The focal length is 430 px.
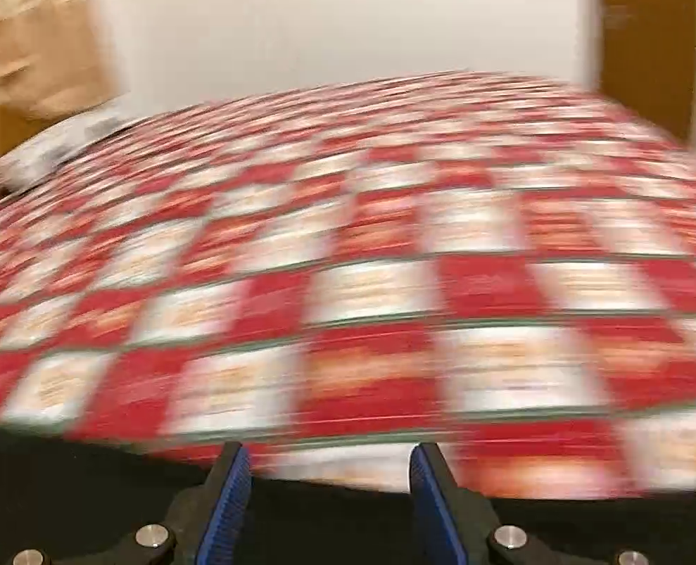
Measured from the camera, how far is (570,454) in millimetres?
184

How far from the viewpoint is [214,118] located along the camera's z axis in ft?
3.519

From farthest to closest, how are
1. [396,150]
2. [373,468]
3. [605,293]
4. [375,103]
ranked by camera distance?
[375,103], [396,150], [605,293], [373,468]

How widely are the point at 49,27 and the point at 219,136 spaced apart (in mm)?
1138

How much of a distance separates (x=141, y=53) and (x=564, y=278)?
7.771 feet

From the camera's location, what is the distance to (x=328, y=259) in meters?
0.390

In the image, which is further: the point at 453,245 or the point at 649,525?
the point at 453,245

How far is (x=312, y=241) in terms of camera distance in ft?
1.388

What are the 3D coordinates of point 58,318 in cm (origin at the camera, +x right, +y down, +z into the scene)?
(-29.3, 2.8, 36.9)

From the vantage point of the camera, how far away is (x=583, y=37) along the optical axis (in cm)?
176.6

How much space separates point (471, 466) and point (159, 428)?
19.1 centimetres

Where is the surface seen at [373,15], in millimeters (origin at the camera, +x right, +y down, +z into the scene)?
(138, -1307, 1827)

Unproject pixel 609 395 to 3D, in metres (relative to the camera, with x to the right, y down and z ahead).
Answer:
(0.151, 0.060, 0.211)

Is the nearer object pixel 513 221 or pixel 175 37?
pixel 513 221

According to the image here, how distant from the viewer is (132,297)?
15.26 inches

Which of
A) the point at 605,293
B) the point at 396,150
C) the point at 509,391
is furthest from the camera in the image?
the point at 396,150

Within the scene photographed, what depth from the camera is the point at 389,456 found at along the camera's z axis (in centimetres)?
20.4

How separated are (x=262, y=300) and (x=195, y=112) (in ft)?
3.677

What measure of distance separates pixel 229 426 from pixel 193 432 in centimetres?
2.5

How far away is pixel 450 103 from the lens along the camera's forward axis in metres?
0.889

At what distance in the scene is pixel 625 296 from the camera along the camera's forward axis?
290mm

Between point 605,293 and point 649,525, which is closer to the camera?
point 649,525

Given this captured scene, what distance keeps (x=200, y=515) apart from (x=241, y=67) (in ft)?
7.486
